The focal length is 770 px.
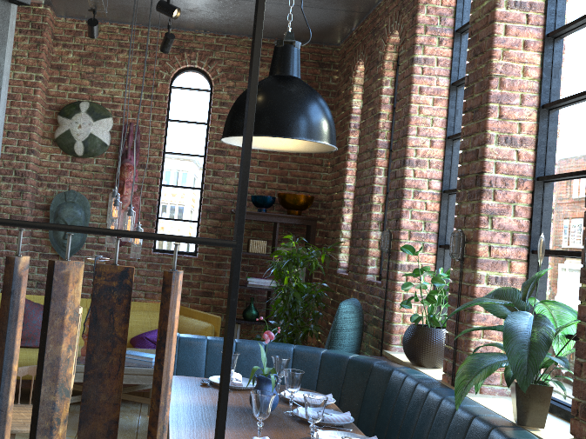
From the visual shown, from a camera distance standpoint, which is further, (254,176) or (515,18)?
(254,176)

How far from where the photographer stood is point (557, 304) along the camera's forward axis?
3.27m

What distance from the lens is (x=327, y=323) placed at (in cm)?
669

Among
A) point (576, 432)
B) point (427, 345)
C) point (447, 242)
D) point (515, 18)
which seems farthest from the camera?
point (447, 242)

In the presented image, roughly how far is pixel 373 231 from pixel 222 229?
6.16 feet

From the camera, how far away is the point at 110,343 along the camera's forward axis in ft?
3.68

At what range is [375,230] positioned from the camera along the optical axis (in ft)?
18.6

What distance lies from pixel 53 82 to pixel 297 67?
4.11m

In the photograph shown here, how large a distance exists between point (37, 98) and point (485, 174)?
4.22 meters

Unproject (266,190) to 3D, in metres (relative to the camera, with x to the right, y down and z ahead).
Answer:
(-0.25, -0.27, 7.15)

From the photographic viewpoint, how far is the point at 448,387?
12.4 ft

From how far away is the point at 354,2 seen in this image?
5.96 meters

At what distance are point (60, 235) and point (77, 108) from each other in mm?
1164

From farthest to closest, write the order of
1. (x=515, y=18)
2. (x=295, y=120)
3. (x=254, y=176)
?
(x=254, y=176) → (x=515, y=18) → (x=295, y=120)

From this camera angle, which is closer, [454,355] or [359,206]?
[454,355]

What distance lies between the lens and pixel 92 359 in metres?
1.12

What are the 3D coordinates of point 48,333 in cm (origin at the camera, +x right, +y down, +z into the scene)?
(-35, 17, 109)

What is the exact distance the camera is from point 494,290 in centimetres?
341

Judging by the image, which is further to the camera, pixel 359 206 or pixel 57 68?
pixel 57 68

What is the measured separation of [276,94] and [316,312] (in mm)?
3085

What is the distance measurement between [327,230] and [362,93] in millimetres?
1290

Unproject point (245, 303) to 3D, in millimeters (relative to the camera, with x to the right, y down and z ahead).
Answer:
(-442, 776, 7108)

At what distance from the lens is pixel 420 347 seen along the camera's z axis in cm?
433
